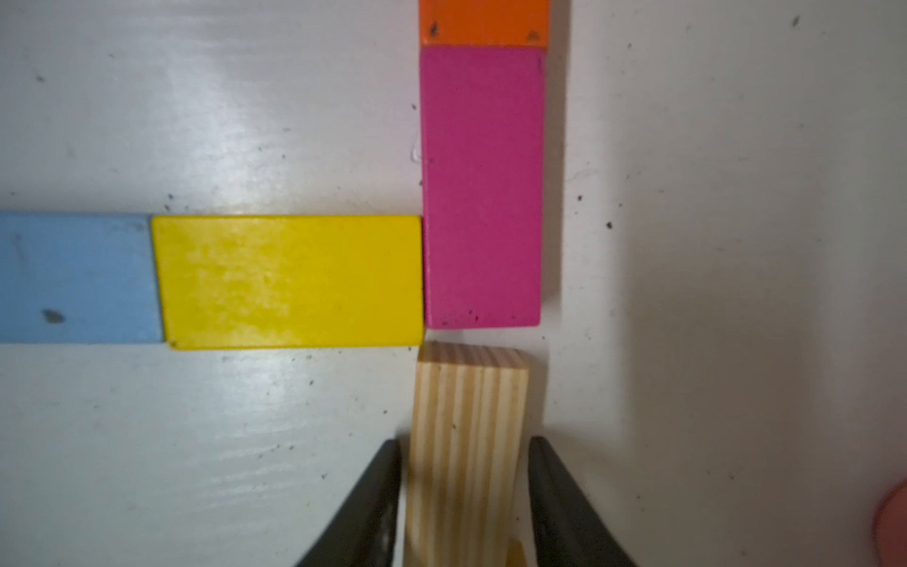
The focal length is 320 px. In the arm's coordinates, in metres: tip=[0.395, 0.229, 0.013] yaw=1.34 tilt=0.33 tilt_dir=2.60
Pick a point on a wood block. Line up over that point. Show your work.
Wood block: pixel (467, 393)
Going straight down, the gripper lands at: (463, 458)
Gap right in the image ≈ 0.000 m
Gap up in the image ≈ 0.023 m
Image right, in the arm's axes = (cos(yaw), sin(yaw)) = (cos(1.34), sin(1.34)) = (0.229, 0.973)
Image up, in the arm's axes = (-sin(yaw), cos(yaw)) = (-0.973, 0.229)
Move = gap right × image right + gap up × image up = 0.000 × (0.229, 0.973) + 0.023 × (-0.973, 0.229) = (-0.022, 0.005) m
Target = tip + move = (0.395, 0.229) + (-0.022, 0.005) = (0.373, 0.234) m
Distance to move = √((-0.022)² + 0.005²) = 0.023 m
Lined up before the move (within 0.02 m)? 0.023 ≥ 0.02, so no
